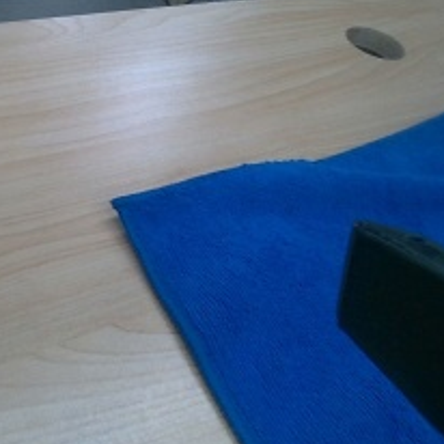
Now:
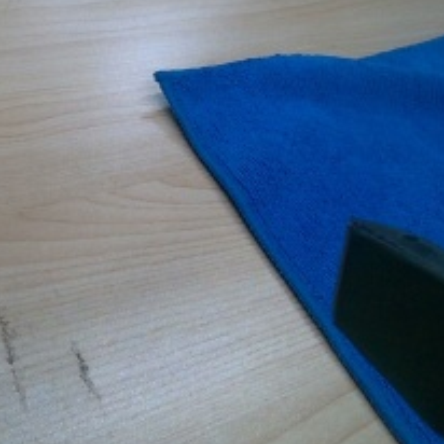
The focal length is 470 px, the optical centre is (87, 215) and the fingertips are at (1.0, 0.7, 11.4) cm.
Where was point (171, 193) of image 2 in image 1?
[125, 341]
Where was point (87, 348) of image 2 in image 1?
out of view
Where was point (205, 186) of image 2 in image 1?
[162, 330]
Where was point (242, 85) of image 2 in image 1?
[205, 202]
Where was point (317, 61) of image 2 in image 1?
[285, 170]
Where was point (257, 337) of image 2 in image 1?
out of view
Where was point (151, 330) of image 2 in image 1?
out of view
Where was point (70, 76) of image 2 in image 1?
[26, 202]
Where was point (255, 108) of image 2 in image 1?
[219, 229]
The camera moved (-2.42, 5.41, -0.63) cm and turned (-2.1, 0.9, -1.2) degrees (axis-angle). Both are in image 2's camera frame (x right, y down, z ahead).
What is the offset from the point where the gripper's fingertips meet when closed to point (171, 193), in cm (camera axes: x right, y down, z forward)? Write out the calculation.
In image 1: (125, 341)
Lens distortion: small
Corrected for the turn = (125, 341) rotated by (2.1, -0.9, 1.2) degrees = (115, 323)
Shift in y = 323 - 193 = 130 px
Pixels from centre = 323 - 215 = 108 px
Depth = (focal length * move down - pixels from centre * move ahead) / shift = (470 * 5.41 - 108 * (-0.63)) / 130 = (2542.7 - (-68.04)) / 130 = 2610.74 / 130 = 20.1 cm
Right of the camera = (x - centre x) * depth / focal length = (171 - 87) * 20.1 / 470 = 3.6 cm
Down from the camera = (y - centre y) * depth / focal length = (193 - 215) * 20.1 / 470 = -0.9 cm
Offset = (right, down, depth) - fingertips = (3.6, -0.9, 20.1) - (1.0, 0.7, 11.4) = (2.6, -1.6, 8.7) cm
Between the fingers? no
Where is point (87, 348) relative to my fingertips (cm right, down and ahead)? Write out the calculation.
In image 1: out of view, so can't triangulate
Estimated depth: about 15.3 cm
Right of the camera = (x - centre x) * depth / focal length = (87 - 87) * 15.3 / 470 = 0.0 cm
Down from the camera = (y - centre y) * depth / focal length = (348 - 215) * 15.3 / 470 = 4.3 cm
Offset = (right, down, depth) - fingertips = (0.0, 4.3, 15.3) - (1.0, 0.7, 11.4) = (-1.0, 3.6, 3.9) cm
Between the fingers? no
